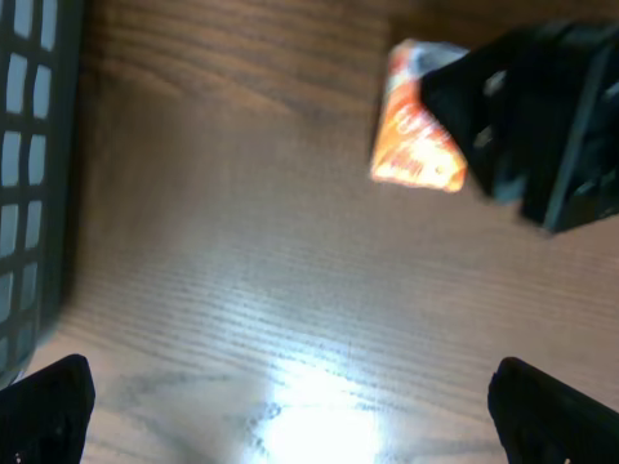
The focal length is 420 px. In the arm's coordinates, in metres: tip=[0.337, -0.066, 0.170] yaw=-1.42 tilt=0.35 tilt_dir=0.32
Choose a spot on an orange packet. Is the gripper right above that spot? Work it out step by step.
Orange packet: pixel (418, 160)
Spot straight below the gripper: (305, 253)
Error right in the picture ≈ 0.061 m
Error up in the picture ≈ 0.058 m
Picture right, in the arm's axes = (cos(yaw), sin(yaw)) = (cos(-1.42), sin(-1.42)) = (0.150, -0.989)
Picture up, in the arm's axes = (-sin(yaw), cos(yaw)) = (0.989, 0.150)
Move = error right × picture right + error up × picture up = 0.061 × (0.150, -0.989) + 0.058 × (0.989, 0.150) = (0.067, -0.052) m
Goal = tip + move = (0.337, -0.066) + (0.067, -0.052) = (0.404, -0.118) m
Length of the move = √(0.067² + (-0.052)²) = 0.085 m
Lined up (within 0.02 m)? 0.085 ≥ 0.02, so no
